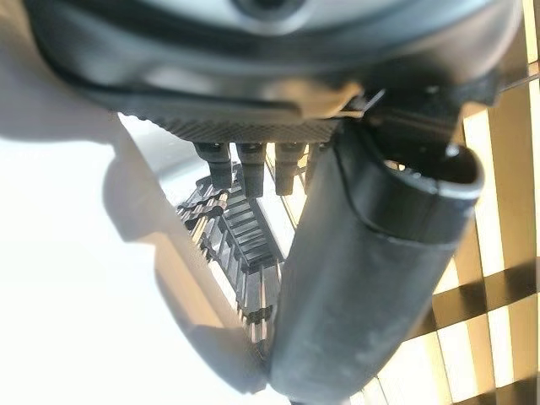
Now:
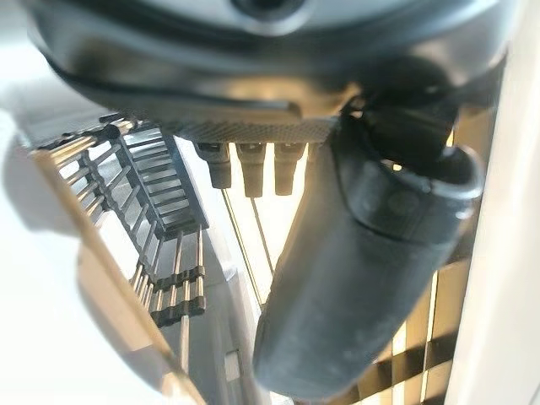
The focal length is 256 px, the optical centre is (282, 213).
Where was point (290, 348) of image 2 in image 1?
moved
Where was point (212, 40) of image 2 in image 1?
on the gripper
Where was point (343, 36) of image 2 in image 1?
on the gripper
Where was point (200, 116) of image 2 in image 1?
on the gripper
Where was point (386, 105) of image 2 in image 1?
on the gripper
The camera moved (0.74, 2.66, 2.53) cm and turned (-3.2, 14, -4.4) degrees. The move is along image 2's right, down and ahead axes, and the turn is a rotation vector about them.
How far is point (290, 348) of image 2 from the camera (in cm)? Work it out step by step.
Match in image 1: it moved, so can't triangulate
Estimated depth ≈ 7.5 cm
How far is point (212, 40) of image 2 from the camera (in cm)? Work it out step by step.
Match in image 1: it moves with the camera, so can't triangulate
Estimated depth ≈ 4.9 cm
